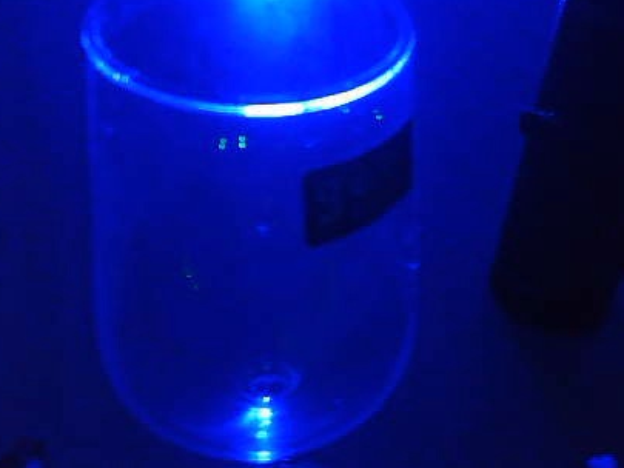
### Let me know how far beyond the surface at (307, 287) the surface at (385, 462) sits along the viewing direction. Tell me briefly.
The surface at (385, 462) is 6.9 inches farther back.

